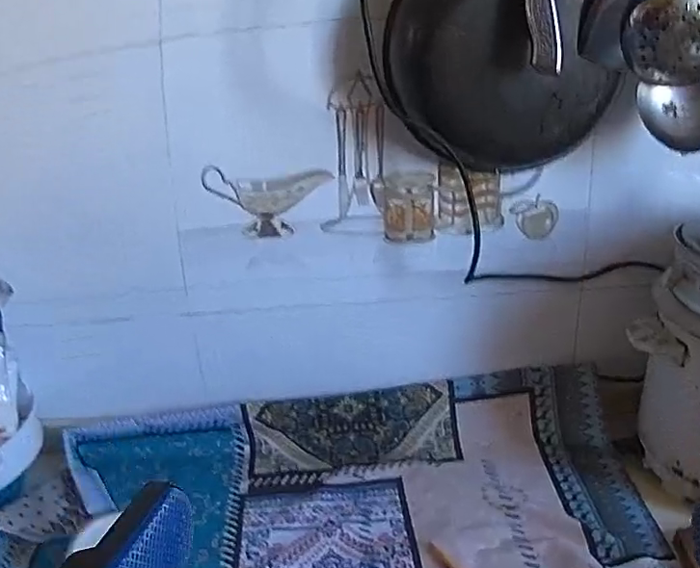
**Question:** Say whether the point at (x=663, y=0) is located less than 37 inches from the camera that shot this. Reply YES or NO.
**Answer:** YES

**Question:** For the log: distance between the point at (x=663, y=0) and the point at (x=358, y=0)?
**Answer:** approximately 11.3 inches

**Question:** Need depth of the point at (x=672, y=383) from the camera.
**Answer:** approximately 20.2 inches

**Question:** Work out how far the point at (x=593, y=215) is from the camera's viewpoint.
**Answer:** approximately 24.2 inches

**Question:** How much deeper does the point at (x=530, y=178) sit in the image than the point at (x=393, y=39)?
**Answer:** approximately 4.1 inches

